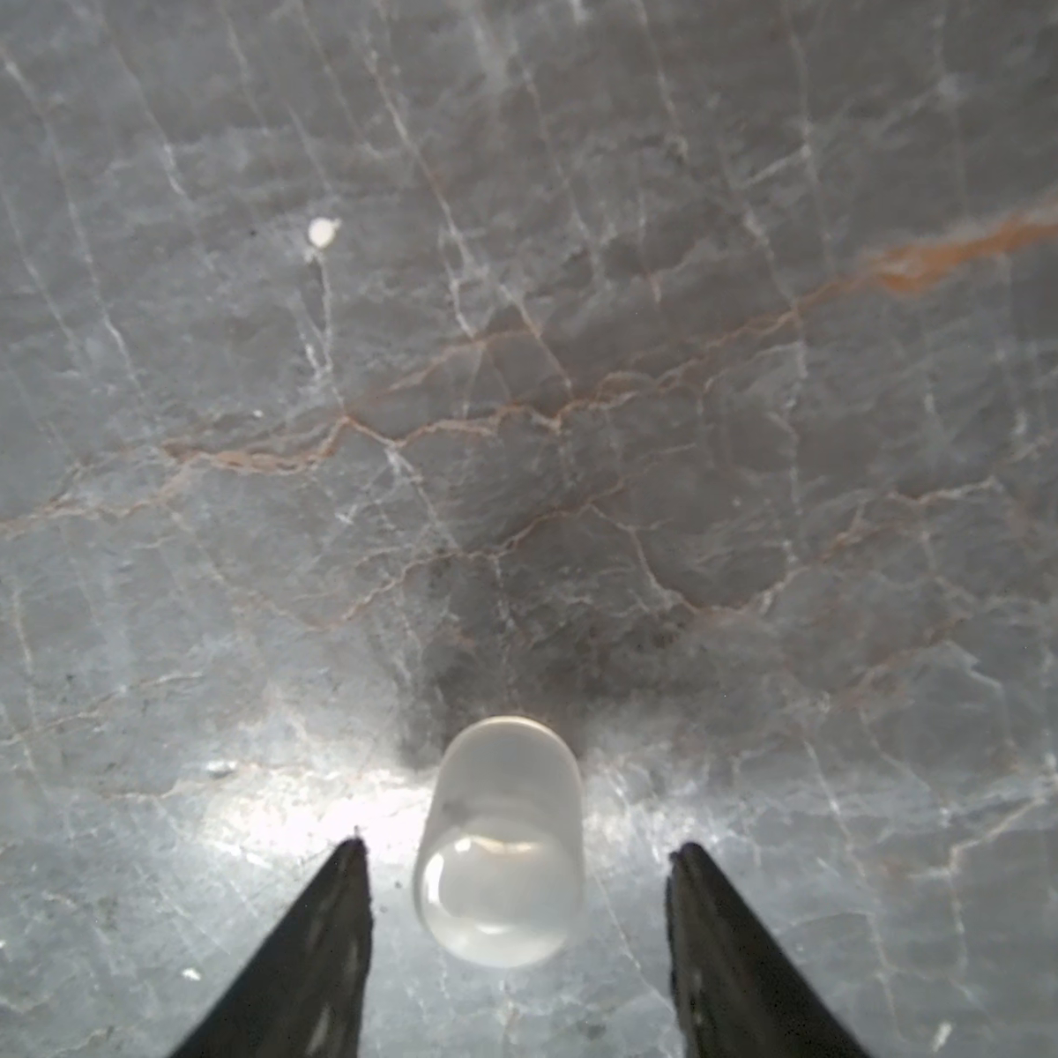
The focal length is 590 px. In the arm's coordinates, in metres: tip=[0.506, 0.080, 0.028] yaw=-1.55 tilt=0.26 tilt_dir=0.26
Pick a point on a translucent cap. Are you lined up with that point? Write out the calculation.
Translucent cap: pixel (504, 796)
Going straight down, the gripper lands at: (515, 868)
Gap right in the image ≈ -0.002 m
Gap up in the image ≈ 0.016 m
Image right, in the arm's axes = (cos(yaw), sin(yaw)) = (cos(-1.55), sin(-1.55)) = (0.021, -1.000)
Image up, in the arm's axes = (-sin(yaw), cos(yaw)) = (1.000, 0.021)
Move = gap right · image right + gap up · image up = -0.002 · (0.021, -1.000) + 0.016 · (1.000, 0.021) = (0.016, 0.002) m
Goal = tip + move = (0.506, 0.080) + (0.016, 0.002) = (0.522, 0.082) m
Length of the move = √(0.016² + 0.002²) = 0.016 m
Lined up (within 0.02 m)? 0.016 < 0.02, so yes
